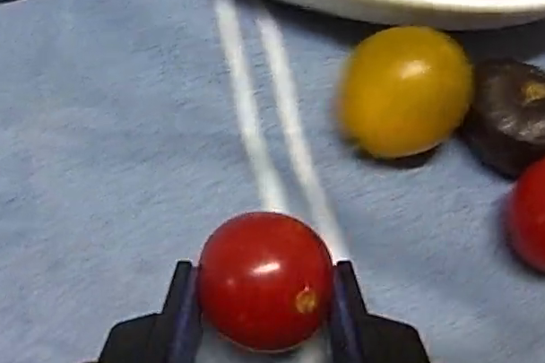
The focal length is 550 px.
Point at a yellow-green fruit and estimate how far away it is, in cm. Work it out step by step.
Location: (407, 82)
Endpoints: (405, 27), (405, 157)
Span in the image = 157 - 27 = 130 px
Real span: about 3.8 cm
Distance from the camera = focal length * real span / span in the image = 550 * 3.8 / 130 = 16.1 cm
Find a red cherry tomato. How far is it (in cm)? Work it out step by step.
Location: (263, 285)
Endpoints: (260, 350), (269, 212)
Span in the image = sqrt((269 - 260)^2 + (350 - 212)^2) = 138 px
Real span: about 2.9 cm
Distance from the camera = focal length * real span / span in the image = 550 * 2.9 / 138 = 11.6 cm
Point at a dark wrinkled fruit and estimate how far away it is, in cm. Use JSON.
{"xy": [522, 119], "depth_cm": 15.4}
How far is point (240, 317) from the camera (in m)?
0.106
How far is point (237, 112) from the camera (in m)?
0.177
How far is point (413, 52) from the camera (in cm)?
15.1
